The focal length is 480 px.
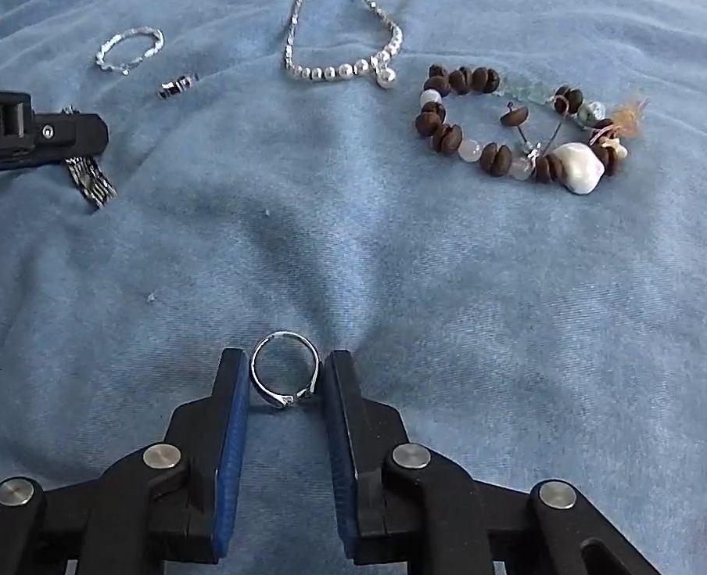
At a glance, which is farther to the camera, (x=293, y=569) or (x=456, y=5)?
(x=456, y=5)

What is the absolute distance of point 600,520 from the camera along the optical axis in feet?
0.217

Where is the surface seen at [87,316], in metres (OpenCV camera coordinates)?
(-0.084, 0.011, 0.138)

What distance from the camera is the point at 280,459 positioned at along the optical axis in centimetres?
11.1

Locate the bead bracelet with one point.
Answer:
[525, 133]

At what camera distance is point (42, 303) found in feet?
0.466

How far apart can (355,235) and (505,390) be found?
0.199 feet

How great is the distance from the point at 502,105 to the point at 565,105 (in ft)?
0.082

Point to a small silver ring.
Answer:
[284, 371]

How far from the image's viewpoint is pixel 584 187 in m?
0.140

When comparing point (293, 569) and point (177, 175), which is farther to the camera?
point (177, 175)

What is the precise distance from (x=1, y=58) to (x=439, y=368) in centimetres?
33.0

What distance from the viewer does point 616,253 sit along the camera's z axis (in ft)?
0.424

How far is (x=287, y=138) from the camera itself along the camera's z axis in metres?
0.162

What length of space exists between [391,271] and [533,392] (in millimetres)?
51

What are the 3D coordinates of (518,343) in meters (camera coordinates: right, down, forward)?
(0.043, 0.015, 0.119)

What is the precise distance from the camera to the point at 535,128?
0.156 metres

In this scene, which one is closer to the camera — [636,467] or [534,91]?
[636,467]

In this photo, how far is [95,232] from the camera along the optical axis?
0.154 meters
